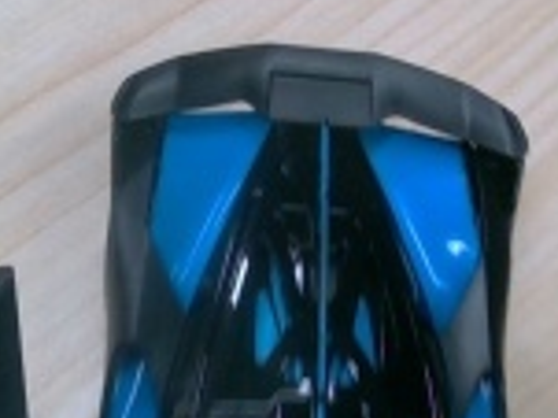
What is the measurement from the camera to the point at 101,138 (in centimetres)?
16.2

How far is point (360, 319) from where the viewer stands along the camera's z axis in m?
0.12

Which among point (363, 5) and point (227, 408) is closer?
point (227, 408)

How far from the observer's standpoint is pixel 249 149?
0.13 metres

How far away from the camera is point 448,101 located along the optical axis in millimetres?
139

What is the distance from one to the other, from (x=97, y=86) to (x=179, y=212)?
5.5 centimetres

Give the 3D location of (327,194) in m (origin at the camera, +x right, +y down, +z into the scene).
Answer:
(0.007, -0.002, 0.128)

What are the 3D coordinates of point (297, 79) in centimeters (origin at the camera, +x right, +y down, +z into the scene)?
(0.3, -2.1, 13.6)

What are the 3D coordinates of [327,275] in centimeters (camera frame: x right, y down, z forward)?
(0.7, 1.0, 12.2)

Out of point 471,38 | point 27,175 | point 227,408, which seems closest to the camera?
point 227,408

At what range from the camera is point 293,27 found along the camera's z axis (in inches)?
7.15

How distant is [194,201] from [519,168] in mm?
58

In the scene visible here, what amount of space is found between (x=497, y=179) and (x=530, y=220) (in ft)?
0.12

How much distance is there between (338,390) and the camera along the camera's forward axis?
0.11 meters

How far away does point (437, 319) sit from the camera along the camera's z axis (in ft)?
0.40

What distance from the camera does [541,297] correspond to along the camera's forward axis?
160 mm

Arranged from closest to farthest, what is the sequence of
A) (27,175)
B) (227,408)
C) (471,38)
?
(227,408) → (27,175) → (471,38)

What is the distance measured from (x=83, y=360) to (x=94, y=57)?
66mm

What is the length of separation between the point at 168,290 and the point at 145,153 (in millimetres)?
24

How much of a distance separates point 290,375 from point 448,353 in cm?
2.5

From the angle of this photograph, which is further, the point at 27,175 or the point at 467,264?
the point at 27,175

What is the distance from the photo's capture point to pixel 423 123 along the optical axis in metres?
0.14

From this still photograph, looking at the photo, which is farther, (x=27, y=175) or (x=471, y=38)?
(x=471, y=38)
